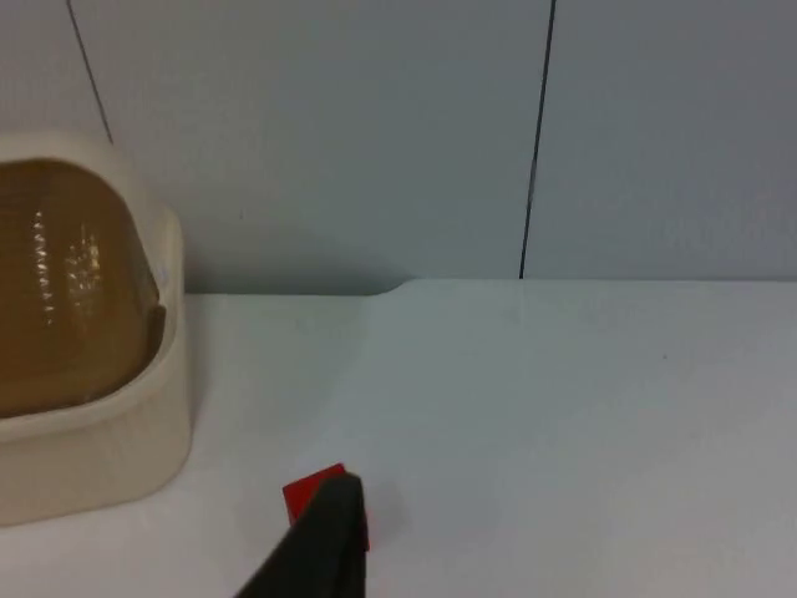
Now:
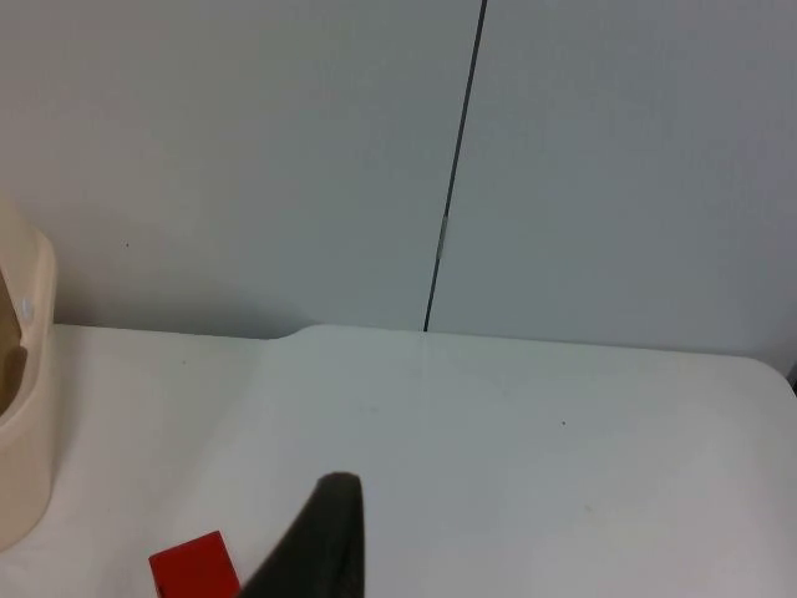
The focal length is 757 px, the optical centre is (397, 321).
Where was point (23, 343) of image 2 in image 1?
[161, 302]
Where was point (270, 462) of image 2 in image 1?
[382, 405]
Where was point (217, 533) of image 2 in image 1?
[340, 465]
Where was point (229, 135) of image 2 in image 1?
[325, 102]
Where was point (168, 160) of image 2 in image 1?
[271, 131]
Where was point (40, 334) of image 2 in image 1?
[175, 294]
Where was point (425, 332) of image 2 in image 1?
[520, 279]
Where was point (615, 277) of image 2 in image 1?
[711, 209]
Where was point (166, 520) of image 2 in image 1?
[293, 458]
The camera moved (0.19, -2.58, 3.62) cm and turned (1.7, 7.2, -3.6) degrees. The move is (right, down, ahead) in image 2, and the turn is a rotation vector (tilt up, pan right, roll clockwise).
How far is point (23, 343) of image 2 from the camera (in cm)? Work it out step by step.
Match in image 1: (161, 302)
Lens distortion: small
With the camera's turn undone = (161, 302) rotated by (-1.7, -7.2, 3.6) degrees = (53, 306)
Disparity in y = 306 − 343 = -37 px
Pixels from centre = 306 − 321 = -15 px
Depth = (focal length × move down − pixels from centre × move ahead) ÷ disparity = (757 × (-2.58) − (-15) × 3.62) ÷ (-37) = (-1953.06 − (-54.3)) ÷ (-37) = -1898.76 ÷ (-37) = 51.3 cm
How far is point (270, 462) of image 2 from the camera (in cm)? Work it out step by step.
Match in image 1: (382, 405)
Lens distortion: small
With the camera's turn undone = (382, 405) rotated by (-1.7, -7.2, 3.6) degrees = (280, 425)
Disparity in y = 425 − 462 = -37 px
Pixels from centre = 425 − 321 = 104 px
Depth = (focal length × move down − pixels from centre × move ahead) ÷ disparity = (757 × (-2.58) − 104 × 3.62) ÷ (-37) = (-1953.06 − 376.48) ÷ (-37) = -2329.54 ÷ (-37) = 63.0 cm
